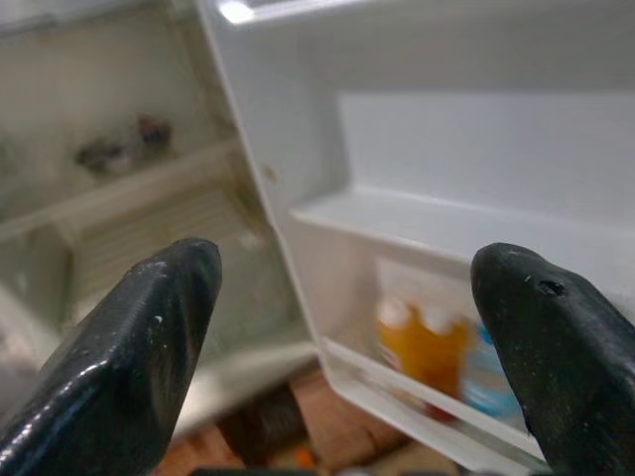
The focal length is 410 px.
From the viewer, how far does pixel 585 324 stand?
64 mm

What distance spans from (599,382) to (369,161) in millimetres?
366

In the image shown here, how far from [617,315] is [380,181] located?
1.171 feet

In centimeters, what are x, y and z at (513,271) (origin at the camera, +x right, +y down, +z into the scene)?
(3.9, 0.7, 8.2)

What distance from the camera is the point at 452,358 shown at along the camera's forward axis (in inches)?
17.57

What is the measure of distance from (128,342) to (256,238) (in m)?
0.58

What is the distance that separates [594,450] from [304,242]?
38.7 centimetres

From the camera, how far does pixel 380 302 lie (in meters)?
0.52

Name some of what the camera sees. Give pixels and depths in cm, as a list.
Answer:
- orange bottles [421,343]: 46.8 cm

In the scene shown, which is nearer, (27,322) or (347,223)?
(347,223)

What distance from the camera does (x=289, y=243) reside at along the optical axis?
0.44 meters

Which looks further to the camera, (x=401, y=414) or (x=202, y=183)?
(x=202, y=183)

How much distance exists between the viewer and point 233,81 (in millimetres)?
346

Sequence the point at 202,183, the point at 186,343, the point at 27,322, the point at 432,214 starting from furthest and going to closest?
the point at 202,183, the point at 27,322, the point at 432,214, the point at 186,343

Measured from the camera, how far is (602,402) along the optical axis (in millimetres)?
60

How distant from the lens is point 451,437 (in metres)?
0.48

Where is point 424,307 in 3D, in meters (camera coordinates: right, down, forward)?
(0.118, 0.079, 0.459)

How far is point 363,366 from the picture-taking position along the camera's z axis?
50.9cm
